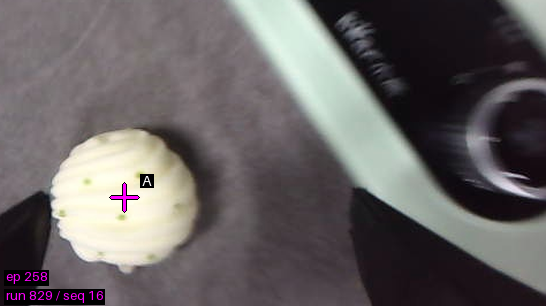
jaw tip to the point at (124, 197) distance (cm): 7.4
